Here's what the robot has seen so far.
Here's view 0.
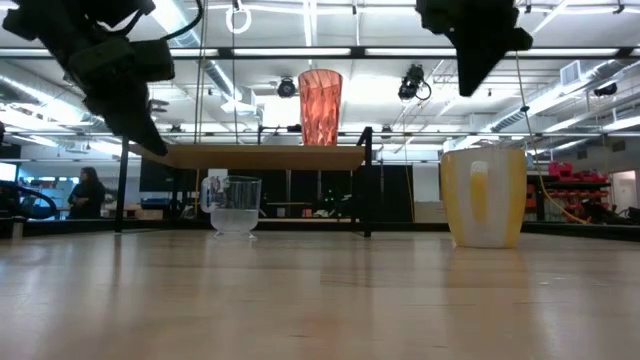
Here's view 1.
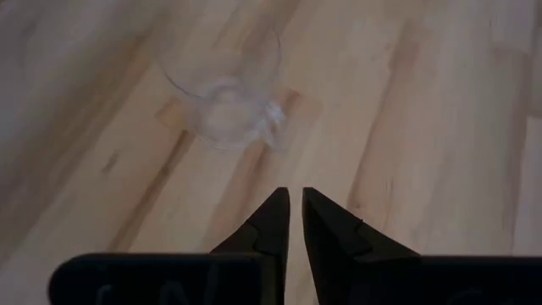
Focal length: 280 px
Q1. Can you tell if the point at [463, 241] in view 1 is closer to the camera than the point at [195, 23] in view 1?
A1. yes

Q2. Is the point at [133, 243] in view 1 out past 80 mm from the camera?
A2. yes

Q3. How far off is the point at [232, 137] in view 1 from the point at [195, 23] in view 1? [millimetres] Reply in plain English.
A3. I get 125 mm.

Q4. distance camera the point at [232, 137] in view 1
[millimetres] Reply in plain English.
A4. It's roughly 231 mm from the lens.

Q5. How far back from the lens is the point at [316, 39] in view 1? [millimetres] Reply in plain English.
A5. The depth is 272 mm.

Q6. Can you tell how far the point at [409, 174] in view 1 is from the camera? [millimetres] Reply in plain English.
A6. 235 mm, roughly.

